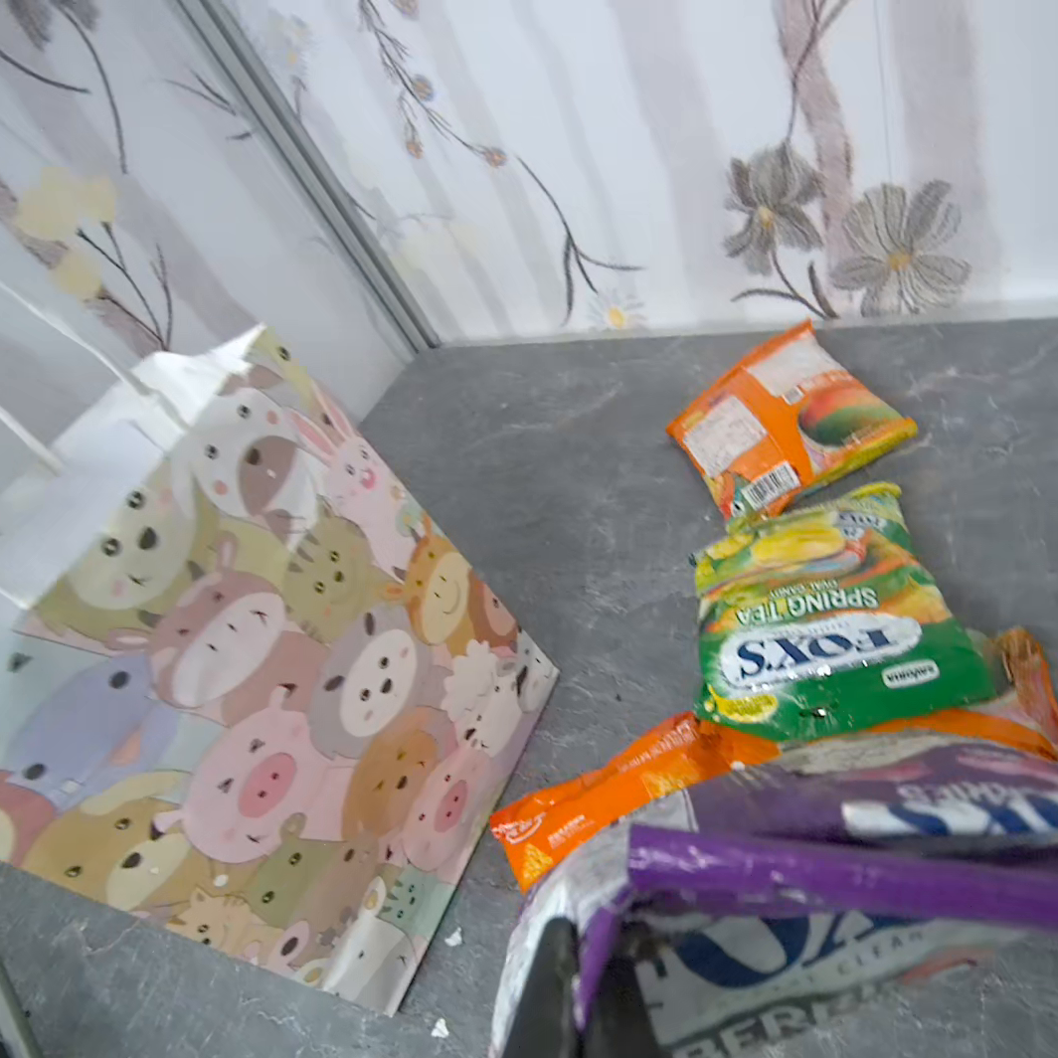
The span of the orange fruit-candy packet @ (789,420) from edge to edge is 11.9 cm.
Of the two, the green packet @ (835,648) and the orange fruit-candy packet @ (789,420), the farther is the orange fruit-candy packet.
